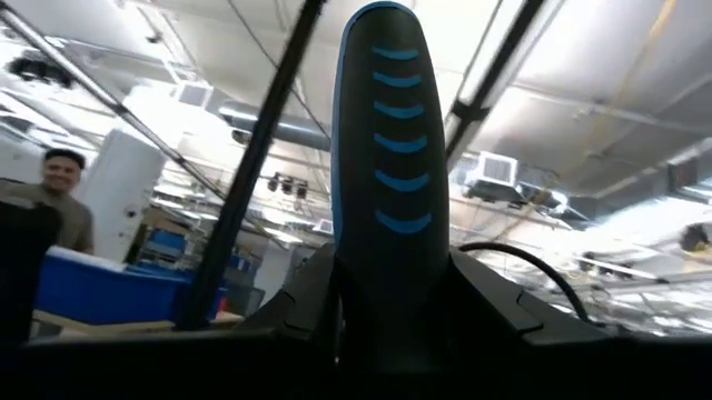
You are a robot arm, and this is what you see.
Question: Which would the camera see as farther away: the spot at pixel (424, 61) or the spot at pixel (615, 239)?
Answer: spot at pixel (615, 239)

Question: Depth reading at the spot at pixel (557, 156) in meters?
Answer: 2.99

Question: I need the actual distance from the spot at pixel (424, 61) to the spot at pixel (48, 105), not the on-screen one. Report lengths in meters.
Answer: 4.72

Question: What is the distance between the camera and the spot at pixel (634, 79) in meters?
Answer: 2.10

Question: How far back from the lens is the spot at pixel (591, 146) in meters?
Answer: 2.78

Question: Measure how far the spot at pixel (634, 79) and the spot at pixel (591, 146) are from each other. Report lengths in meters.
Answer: 0.76

